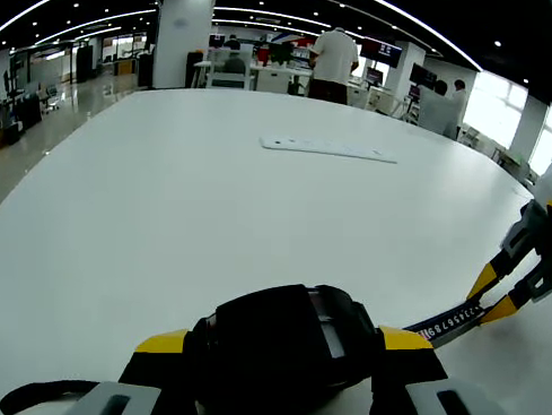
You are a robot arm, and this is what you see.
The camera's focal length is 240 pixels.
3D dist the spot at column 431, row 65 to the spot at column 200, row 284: 762.7 cm
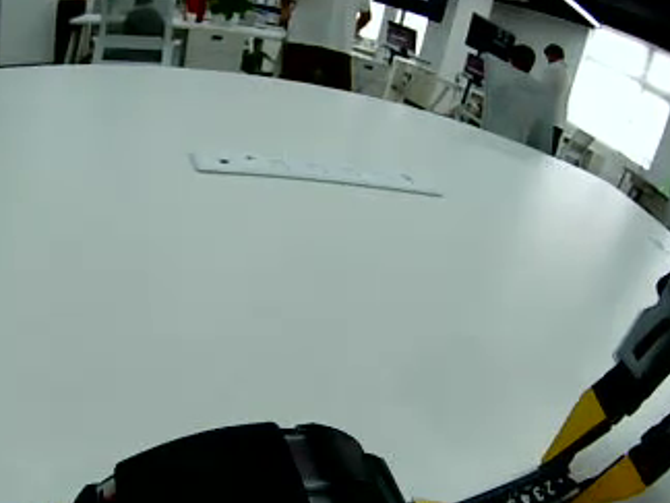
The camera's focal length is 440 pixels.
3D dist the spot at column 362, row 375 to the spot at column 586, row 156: 549.7 cm
